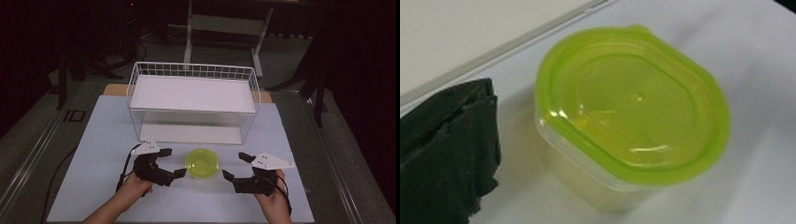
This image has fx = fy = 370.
Say the depth of the container located at (634, 112).
Answer:
19.1 cm
Find the distance between the spot at pixel (762, 163) and the camera.
Answer:
26.8 cm
Can you tell how far the spot at pixel (465, 38) is from the camera?
Answer:
25.6 cm
